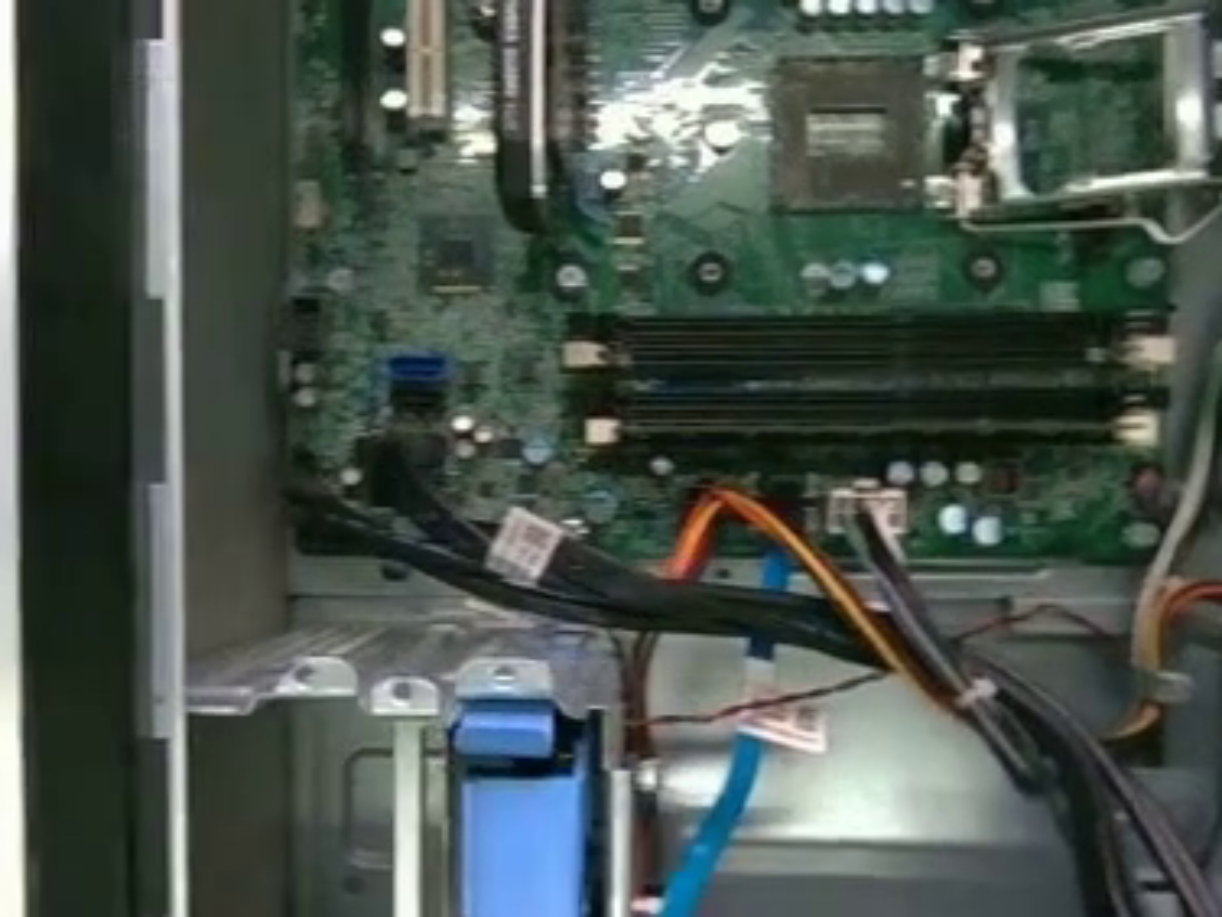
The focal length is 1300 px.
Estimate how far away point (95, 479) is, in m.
0.22
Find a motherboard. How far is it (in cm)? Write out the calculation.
Position in the image: (745, 66)
Endpoints: (294, 144), (1207, 144)
Size in the image = 1207 - 294 = 913 px
Real size ≈ 24.5 cm
Depth = focal length · real size / size in the image = 1300 · 24.5 / 913 = 34.9 cm
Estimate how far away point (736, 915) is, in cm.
38.4
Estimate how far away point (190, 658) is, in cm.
27.3
